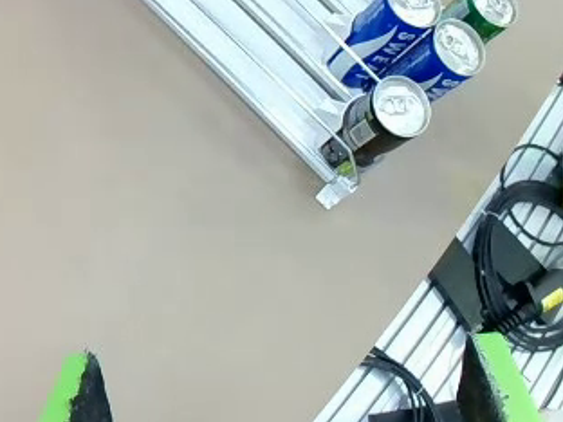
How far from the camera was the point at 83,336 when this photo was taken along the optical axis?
50.8cm

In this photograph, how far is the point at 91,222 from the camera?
52.8 cm

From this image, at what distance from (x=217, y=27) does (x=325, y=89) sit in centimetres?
12.0

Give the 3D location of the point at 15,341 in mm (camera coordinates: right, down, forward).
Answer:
(-211, 107, 487)

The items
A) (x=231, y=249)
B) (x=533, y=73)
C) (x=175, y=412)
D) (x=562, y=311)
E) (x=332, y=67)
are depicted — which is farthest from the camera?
(x=562, y=311)

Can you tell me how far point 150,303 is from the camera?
53.2 centimetres

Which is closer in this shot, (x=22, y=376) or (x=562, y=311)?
(x=22, y=376)

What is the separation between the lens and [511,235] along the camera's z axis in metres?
0.836

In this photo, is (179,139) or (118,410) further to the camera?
(179,139)

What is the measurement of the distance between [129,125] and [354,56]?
21.3 centimetres

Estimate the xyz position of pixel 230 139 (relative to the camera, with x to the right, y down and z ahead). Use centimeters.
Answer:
(-4.6, -6.4, 58.6)

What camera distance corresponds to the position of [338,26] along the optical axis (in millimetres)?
646

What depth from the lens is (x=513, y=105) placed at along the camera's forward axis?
0.714 meters

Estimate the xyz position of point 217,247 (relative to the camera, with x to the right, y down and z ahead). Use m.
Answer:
(-0.055, 0.032, 0.561)

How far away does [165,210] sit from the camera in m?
0.553

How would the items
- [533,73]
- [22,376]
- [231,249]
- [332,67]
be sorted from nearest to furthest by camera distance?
[22,376]
[231,249]
[332,67]
[533,73]

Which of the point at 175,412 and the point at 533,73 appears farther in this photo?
the point at 533,73

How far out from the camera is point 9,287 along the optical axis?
0.495m

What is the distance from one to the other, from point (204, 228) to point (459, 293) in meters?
0.380

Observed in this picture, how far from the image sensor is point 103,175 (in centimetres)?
54.1

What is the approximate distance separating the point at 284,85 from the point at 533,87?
12.75 inches

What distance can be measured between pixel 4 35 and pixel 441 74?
384 millimetres
